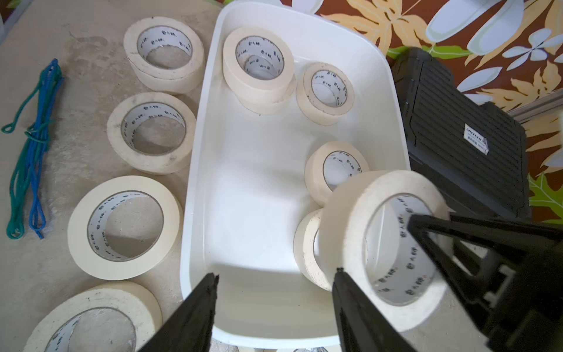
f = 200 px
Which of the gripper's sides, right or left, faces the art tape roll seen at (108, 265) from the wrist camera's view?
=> left
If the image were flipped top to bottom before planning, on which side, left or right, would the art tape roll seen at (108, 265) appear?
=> left
